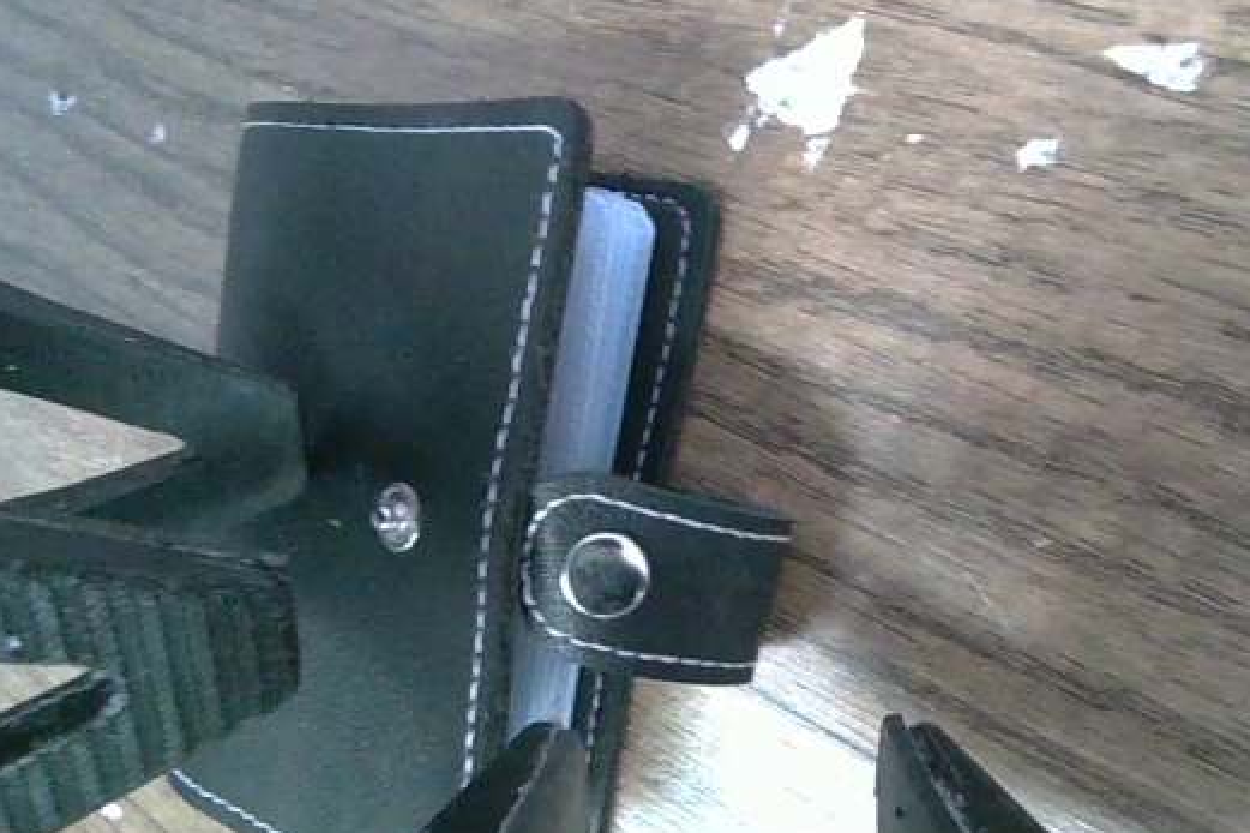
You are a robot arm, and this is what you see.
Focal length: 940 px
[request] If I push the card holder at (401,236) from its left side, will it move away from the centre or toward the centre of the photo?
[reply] Toward the centre
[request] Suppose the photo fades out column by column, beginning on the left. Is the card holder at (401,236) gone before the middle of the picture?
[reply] Yes
